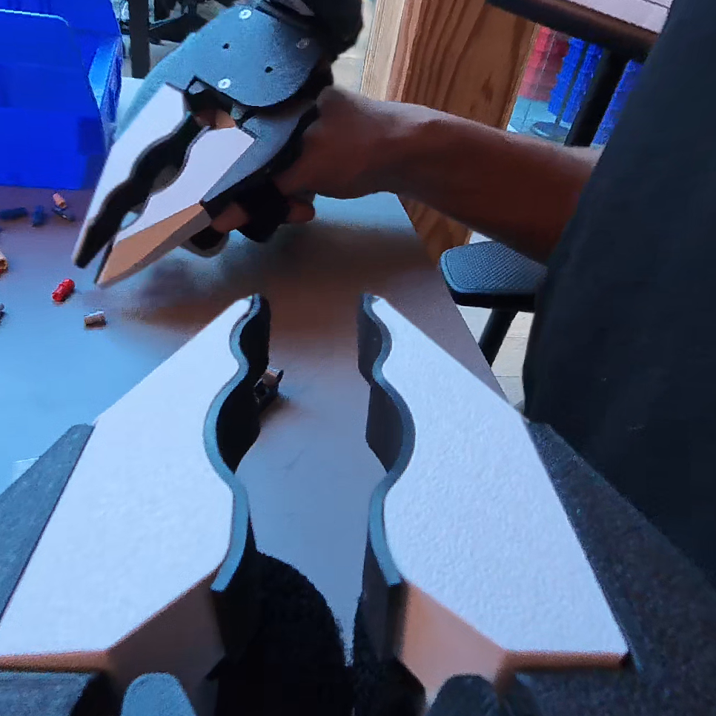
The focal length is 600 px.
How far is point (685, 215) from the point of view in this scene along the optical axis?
23.8 centimetres

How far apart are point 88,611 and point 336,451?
0.601ft

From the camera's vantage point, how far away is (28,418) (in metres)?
0.228

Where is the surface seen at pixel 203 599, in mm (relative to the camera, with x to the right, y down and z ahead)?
(-18, 28, 67)

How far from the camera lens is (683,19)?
0.846 ft

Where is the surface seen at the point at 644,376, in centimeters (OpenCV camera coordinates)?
(11.3, 0.8, 24.6)

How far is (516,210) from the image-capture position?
400 millimetres

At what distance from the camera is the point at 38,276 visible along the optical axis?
0.300 metres

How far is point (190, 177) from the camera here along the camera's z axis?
11.16 inches

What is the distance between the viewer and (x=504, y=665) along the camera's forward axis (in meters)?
0.064

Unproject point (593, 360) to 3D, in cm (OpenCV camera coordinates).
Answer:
(10.4, 0.1, 27.5)

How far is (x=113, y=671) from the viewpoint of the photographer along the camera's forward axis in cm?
6.0

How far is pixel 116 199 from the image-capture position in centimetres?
28.8
